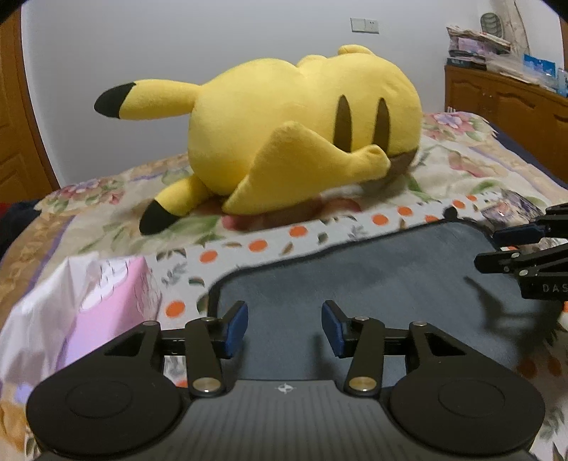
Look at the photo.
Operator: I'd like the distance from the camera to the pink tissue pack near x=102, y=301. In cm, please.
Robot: 16.3 cm
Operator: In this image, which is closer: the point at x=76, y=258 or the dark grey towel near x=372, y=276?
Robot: the point at x=76, y=258
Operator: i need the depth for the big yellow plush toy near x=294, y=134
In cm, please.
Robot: 25.1 cm
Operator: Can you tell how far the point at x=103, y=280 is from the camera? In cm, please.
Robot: 17.9 cm
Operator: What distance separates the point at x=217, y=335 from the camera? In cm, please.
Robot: 9.8 cm
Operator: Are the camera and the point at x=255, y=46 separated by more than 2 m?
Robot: no
